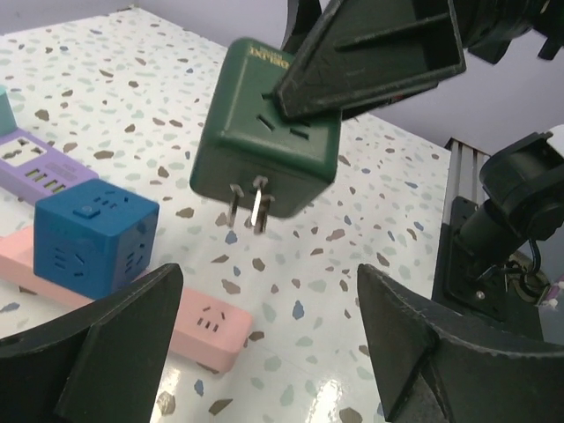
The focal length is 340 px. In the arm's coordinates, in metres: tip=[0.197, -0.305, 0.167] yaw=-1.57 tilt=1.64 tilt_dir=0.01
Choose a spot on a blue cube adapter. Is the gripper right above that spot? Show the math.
Blue cube adapter: pixel (92, 239)
Where the gripper would land: (228, 395)
Offset right in the picture ≈ -0.101 m
Offset up in the picture ≈ 0.055 m
Picture right, in the arm's axes = (cos(yaw), sin(yaw)) = (cos(-1.57), sin(-1.57)) = (0.001, -1.000)
Picture up, in the arm's axes = (-sin(yaw), cos(yaw)) = (1.000, 0.001)
Move = offset right × picture right + offset up × picture up = -0.101 × (0.001, -1.000) + 0.055 × (1.000, 0.001) = (0.055, 0.101) m
Goal = tip + move = (0.197, -0.305) + (0.055, 0.101) = (0.252, -0.204) m
Distance to move = √(0.055² + 0.101²) = 0.115 m
Lined up (within 0.02 m)? 0.115 ≥ 0.02, so no
